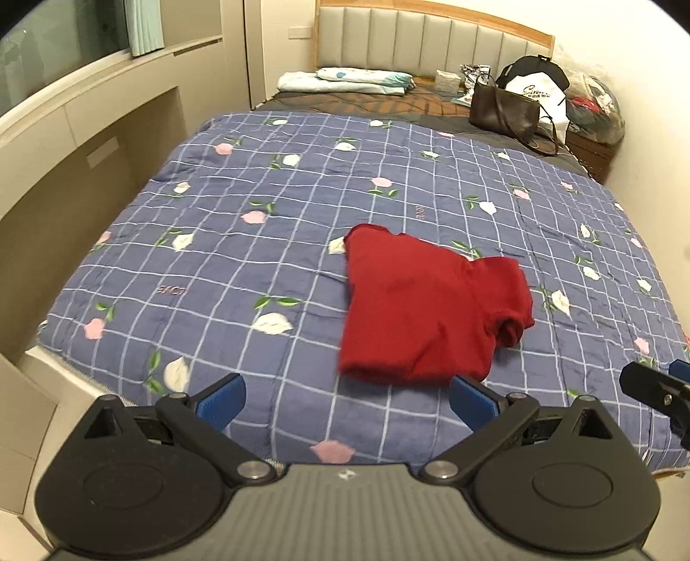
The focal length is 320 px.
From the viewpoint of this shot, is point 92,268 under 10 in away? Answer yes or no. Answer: No
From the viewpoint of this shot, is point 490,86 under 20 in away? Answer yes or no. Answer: No
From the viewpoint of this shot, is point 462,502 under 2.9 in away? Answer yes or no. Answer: Yes
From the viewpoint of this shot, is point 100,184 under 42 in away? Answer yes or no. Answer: No
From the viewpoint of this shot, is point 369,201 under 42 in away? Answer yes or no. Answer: Yes
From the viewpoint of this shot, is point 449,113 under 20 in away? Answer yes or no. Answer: No
